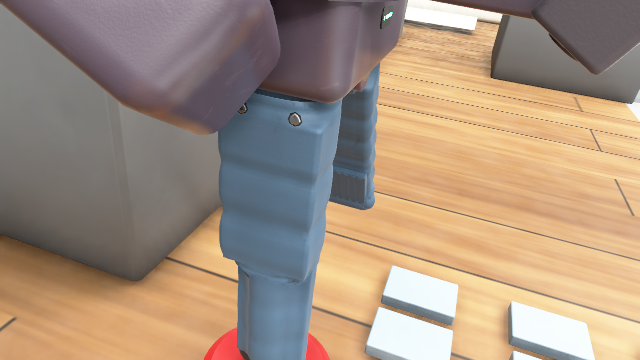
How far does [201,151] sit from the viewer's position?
0.517 metres

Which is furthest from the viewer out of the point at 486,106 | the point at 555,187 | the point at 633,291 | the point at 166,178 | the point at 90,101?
the point at 486,106

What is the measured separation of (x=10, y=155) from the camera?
439 mm

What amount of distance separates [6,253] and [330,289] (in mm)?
351

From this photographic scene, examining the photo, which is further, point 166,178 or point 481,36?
point 481,36

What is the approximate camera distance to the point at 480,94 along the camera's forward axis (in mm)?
1171

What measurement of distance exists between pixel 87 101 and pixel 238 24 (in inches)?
13.39

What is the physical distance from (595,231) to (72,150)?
67.0 cm

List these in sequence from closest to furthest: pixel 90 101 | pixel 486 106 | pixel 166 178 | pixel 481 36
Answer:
pixel 90 101 < pixel 166 178 < pixel 486 106 < pixel 481 36

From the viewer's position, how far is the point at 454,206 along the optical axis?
0.665m

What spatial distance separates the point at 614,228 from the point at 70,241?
71.5cm

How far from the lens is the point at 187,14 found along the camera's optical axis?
81mm

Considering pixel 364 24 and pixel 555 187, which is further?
pixel 555 187

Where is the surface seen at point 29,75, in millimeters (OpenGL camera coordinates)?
(-248, 89, -384)

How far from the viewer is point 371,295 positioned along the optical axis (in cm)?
48.5

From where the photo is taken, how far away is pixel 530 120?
1.033m

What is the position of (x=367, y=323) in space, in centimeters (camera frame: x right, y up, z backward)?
(4.8, -14.4, -45.0)

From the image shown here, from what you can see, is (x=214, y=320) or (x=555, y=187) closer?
(x=214, y=320)

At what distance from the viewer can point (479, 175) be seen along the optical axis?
76.2cm

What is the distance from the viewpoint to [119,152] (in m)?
0.392

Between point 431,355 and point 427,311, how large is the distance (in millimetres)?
59

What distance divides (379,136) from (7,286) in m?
0.625

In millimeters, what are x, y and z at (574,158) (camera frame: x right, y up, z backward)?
(490, 41, -867)
